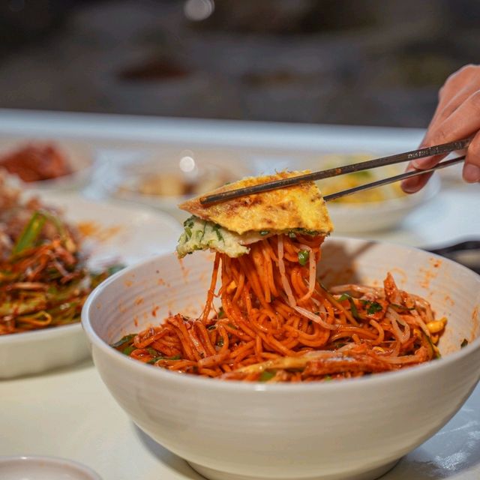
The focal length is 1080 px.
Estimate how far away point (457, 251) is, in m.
0.619
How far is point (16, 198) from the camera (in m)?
0.773
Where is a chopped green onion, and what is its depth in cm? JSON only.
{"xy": [30, 233], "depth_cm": 66.4}
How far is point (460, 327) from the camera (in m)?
0.511
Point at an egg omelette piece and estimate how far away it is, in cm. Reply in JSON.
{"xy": [267, 208], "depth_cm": 48.4}
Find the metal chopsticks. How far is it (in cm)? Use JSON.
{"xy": [349, 169], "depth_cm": 49.6}
